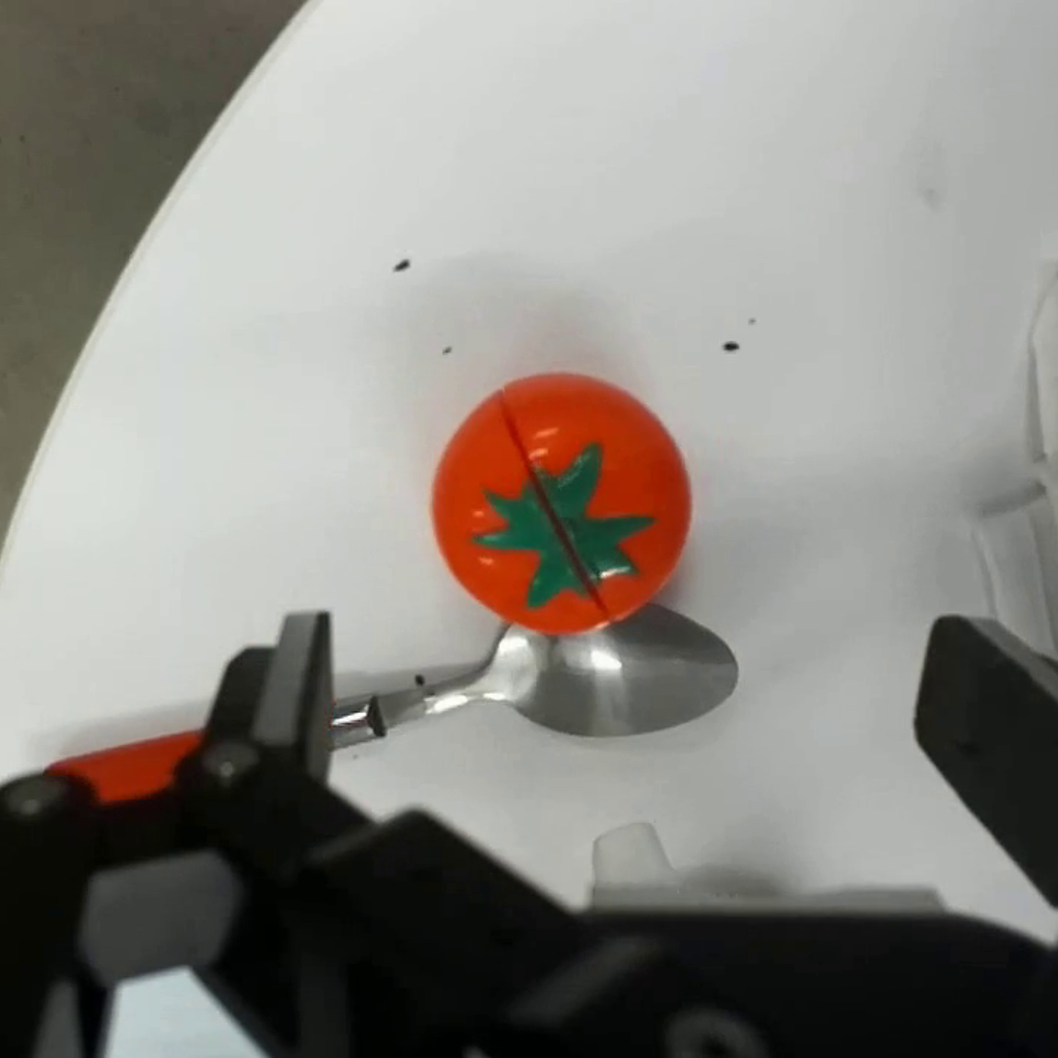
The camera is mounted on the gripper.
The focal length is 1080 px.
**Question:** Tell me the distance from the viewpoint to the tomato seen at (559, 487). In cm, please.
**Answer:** ~22.4 centimetres

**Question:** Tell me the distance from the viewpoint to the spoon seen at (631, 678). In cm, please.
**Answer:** ~26.4 centimetres

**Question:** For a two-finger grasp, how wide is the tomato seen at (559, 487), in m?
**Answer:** ~0.056 metres

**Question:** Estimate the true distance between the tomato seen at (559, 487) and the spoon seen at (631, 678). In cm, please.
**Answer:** ~6.4 centimetres

